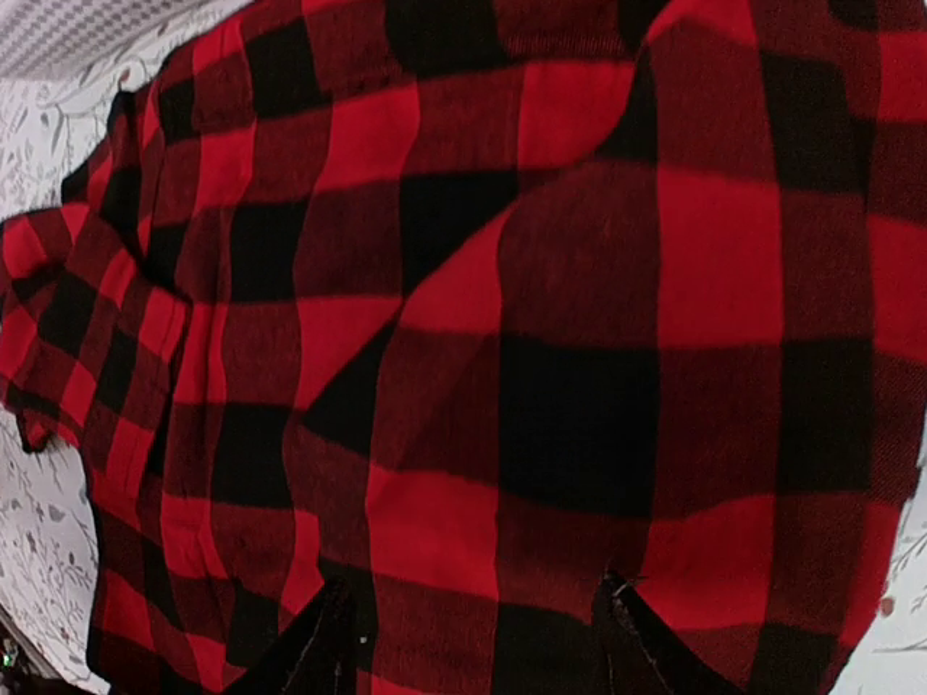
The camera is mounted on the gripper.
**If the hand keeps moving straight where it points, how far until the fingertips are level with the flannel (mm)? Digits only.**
70

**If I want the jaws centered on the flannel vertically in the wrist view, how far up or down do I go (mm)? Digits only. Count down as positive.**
-37

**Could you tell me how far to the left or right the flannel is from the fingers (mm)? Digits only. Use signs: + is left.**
+3

